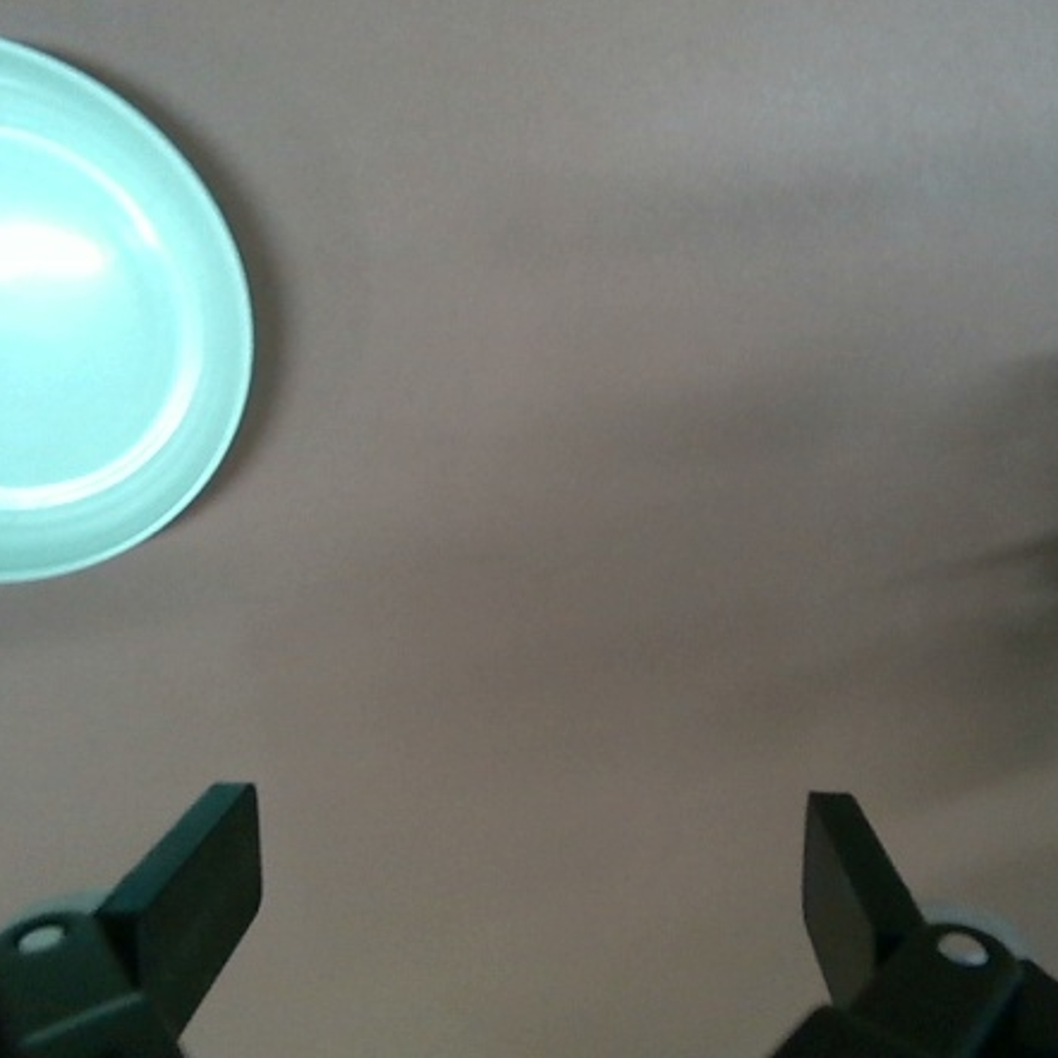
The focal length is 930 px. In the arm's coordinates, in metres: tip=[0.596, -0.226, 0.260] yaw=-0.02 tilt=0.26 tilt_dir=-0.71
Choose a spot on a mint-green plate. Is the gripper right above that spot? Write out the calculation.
Mint-green plate: pixel (34, 293)
Spot straight below the gripper: (448, 489)
Offset right in the image ≈ -0.154 m
Offset up in the image ≈ 0.091 m
Image right, in the arm's axes = (cos(yaw), sin(yaw)) = (cos(-0.02), sin(-0.02)) = (1.000, -0.020)
Image up, in the arm's axes = (-sin(yaw), cos(yaw)) = (0.020, 1.000)
Move = offset right × image right + offset up × image up = -0.154 × (1.000, -0.020) + 0.091 × (0.020, 1.000) = (-0.152, 0.094) m
Goal = tip + move = (0.596, -0.226) + (-0.152, 0.094) = (0.444, -0.132) m
Distance to move = √((-0.152)² + 0.094²) = 0.179 m
Lined up (within 0.02 m)? 0.179 ≥ 0.02, so no
